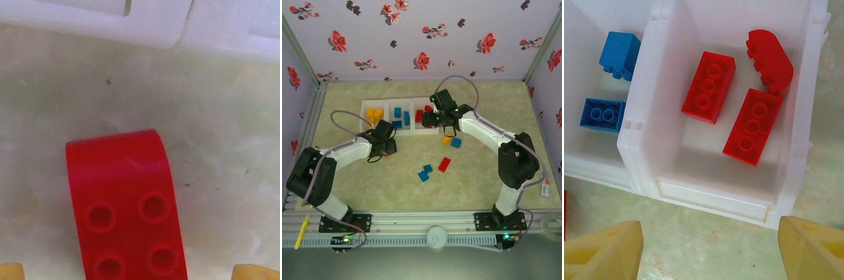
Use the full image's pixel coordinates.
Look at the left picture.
the white tray at x=149, y=10 target offset from the fingertips: Right 1 cm, up 6 cm, forward 2 cm.
fingertip plane to the red lego at x=125, y=223: 1 cm.
